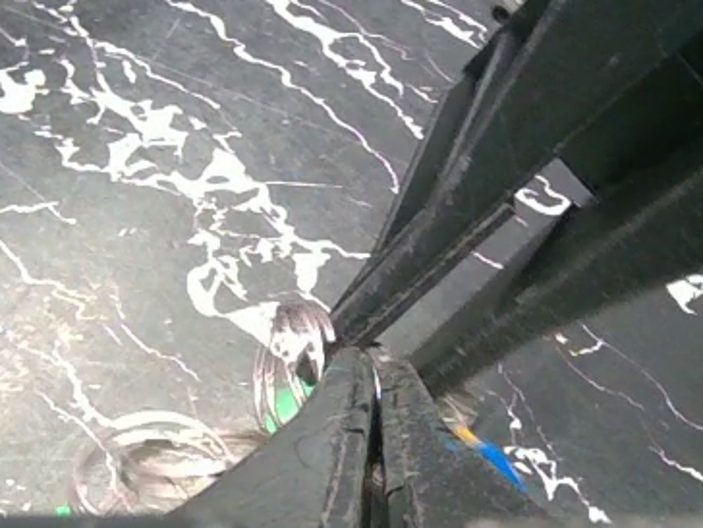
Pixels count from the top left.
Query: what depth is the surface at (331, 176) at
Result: 337 mm from the camera.
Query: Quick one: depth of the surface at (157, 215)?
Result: 306 mm, roughly.
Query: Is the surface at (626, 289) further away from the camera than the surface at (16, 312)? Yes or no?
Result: no
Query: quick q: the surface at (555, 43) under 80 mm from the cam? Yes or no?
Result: no
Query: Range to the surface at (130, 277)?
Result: 289 mm.
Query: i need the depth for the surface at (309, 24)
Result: It's 385 mm away.
